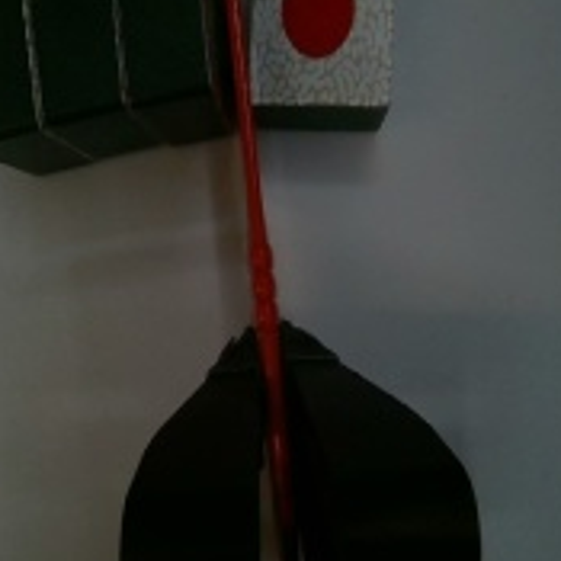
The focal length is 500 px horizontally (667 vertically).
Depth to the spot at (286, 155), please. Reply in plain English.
Seen from the camera, the spot at (286, 155) lies at a depth of 0.153 meters.
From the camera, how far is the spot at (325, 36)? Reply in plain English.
The depth of the spot at (325, 36) is 0.128 meters.
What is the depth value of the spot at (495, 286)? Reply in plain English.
The depth at the spot at (495, 286) is 0.150 meters.
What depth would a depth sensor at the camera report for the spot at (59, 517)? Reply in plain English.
The distance between the lens and the spot at (59, 517) is 0.155 meters.
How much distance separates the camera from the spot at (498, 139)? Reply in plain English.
From the viewpoint of this photo, the spot at (498, 139) is 0.150 meters away.
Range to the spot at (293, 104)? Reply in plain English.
The depth of the spot at (293, 104) is 0.129 meters.
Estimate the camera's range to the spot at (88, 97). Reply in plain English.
The depth at the spot at (88, 97) is 0.116 meters.
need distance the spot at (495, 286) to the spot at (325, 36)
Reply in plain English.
The distance of the spot at (495, 286) from the spot at (325, 36) is about 0.073 meters.
